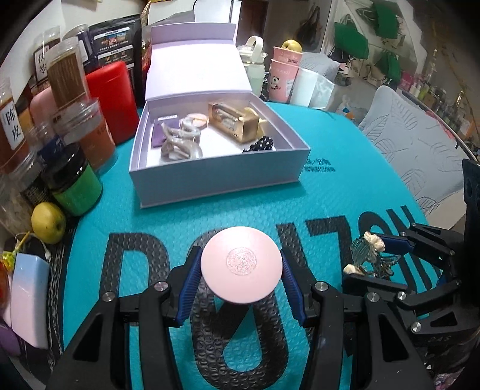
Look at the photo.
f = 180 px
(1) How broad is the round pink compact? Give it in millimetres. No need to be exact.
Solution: About 49 mm.
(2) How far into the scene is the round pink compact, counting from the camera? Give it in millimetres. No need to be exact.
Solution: About 103 mm.
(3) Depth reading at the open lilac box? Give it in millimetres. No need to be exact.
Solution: About 208 mm.
